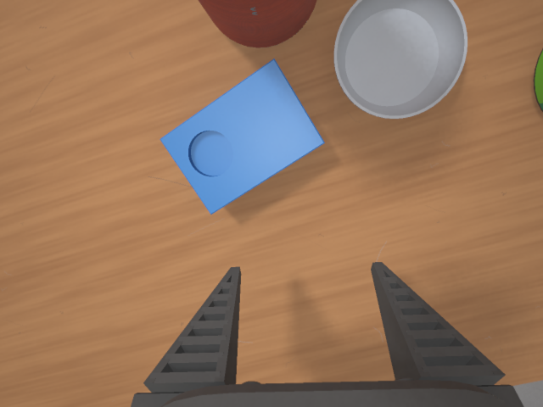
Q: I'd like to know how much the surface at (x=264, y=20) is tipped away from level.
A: 90°
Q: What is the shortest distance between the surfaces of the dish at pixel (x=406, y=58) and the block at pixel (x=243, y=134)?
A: 2 centimetres
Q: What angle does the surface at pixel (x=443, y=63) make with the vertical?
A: 38°
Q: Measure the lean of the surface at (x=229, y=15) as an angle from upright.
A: 0°
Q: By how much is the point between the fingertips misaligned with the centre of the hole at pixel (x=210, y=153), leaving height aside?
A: 6 centimetres
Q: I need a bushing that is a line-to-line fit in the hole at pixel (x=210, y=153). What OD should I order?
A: 2 centimetres
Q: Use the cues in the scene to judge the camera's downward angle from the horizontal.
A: 78°
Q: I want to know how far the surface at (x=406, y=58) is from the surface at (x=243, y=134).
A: 8 centimetres
